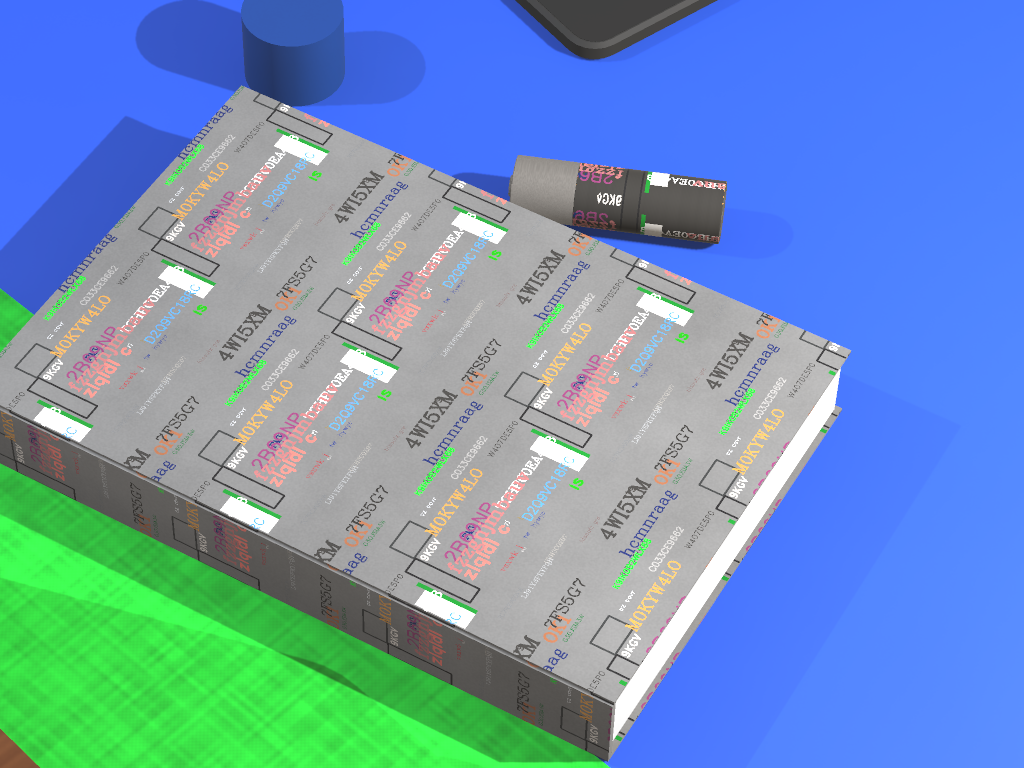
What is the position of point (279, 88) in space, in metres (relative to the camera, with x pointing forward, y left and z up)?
(1.095, 0.079, 0.101)

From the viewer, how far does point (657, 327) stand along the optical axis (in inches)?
39.33

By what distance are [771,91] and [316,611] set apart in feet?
0.891

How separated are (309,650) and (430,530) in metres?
0.051

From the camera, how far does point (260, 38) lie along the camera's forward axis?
1081 millimetres

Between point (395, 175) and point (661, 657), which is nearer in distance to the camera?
point (661, 657)

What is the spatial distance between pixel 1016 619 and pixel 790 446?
0.282 feet

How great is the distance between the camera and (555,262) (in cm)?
101.6

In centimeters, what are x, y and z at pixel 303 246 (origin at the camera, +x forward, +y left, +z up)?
(101.8, 6.6, 4.4)

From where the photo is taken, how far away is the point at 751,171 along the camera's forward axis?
1086mm

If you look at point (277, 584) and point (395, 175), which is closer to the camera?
point (277, 584)

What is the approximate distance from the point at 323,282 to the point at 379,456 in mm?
72

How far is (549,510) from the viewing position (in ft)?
3.123

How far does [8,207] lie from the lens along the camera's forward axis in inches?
42.04

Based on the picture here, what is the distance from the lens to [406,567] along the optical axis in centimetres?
93.7

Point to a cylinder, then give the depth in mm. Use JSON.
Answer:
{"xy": [294, 49], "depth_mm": 1080}

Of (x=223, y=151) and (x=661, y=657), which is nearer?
(x=661, y=657)

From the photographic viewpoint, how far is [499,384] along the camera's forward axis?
98.3cm
